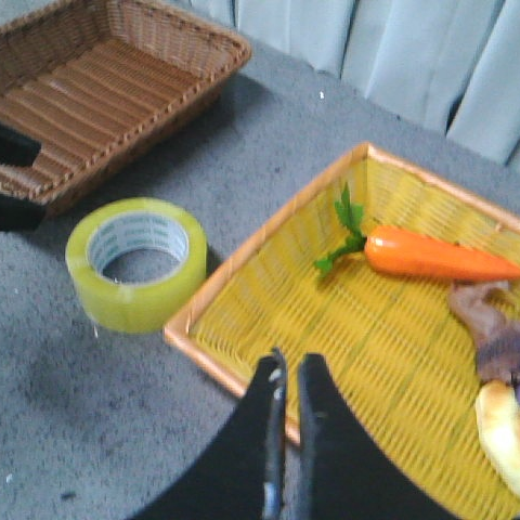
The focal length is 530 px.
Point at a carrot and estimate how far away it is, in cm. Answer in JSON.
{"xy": [394, 249], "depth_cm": 46.7}
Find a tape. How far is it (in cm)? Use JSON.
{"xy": [125, 226], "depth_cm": 46.9}
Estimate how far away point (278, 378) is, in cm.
9.9
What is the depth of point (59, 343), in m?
0.425
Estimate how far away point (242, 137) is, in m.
0.613
